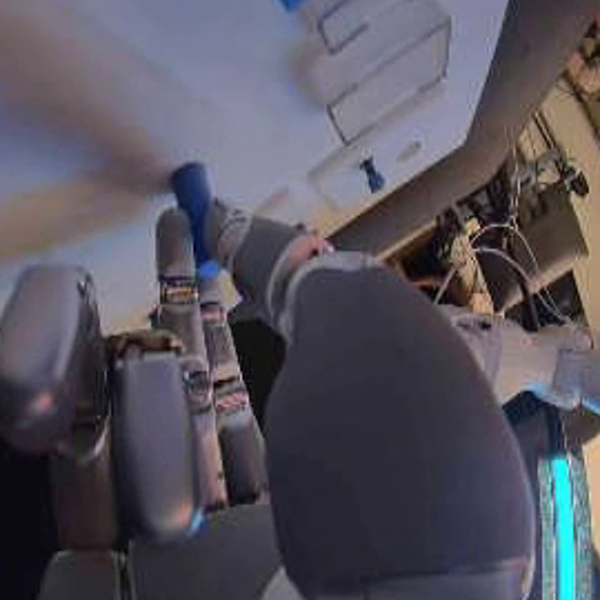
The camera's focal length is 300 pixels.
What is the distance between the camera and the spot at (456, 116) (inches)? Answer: Around 9.5 in.
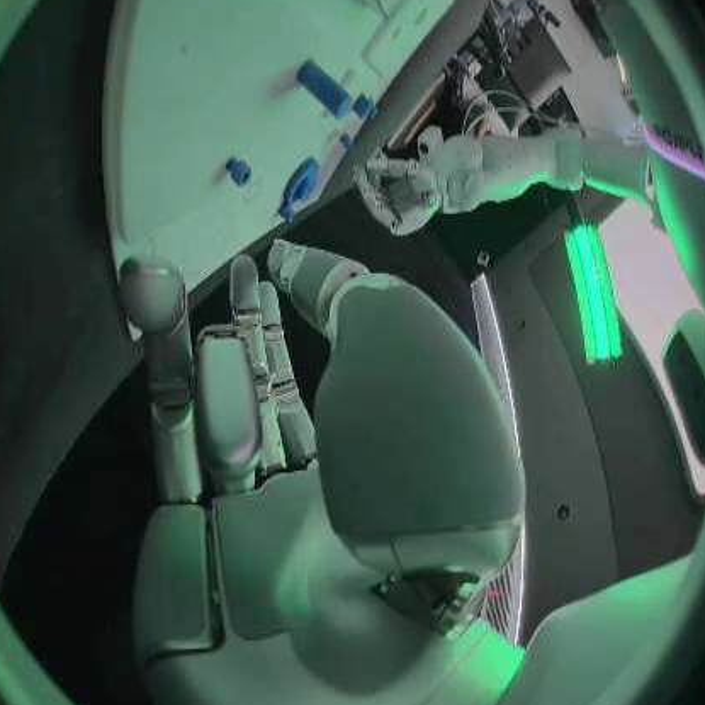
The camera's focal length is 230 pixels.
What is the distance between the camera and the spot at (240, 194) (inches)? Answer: Around 6.7 in.
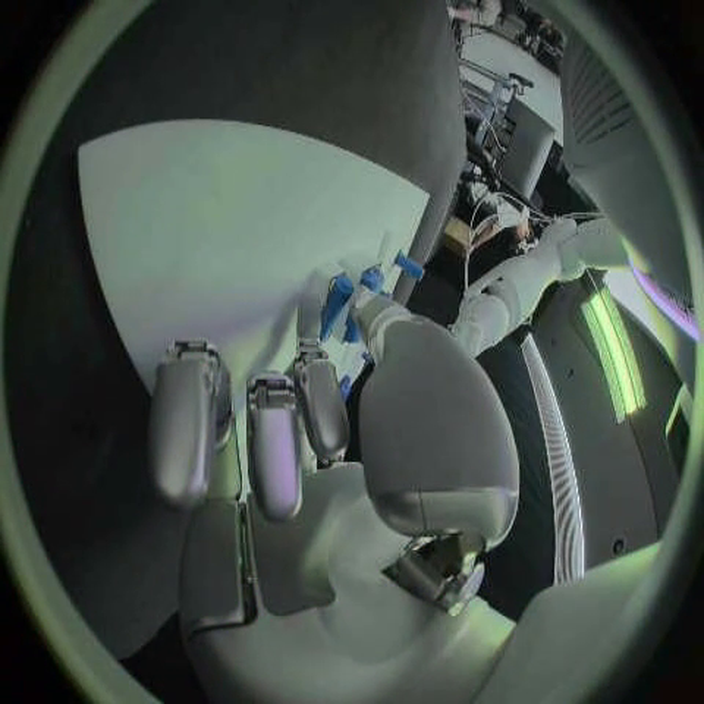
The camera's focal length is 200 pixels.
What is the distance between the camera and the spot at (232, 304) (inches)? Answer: Around 3.3 in.
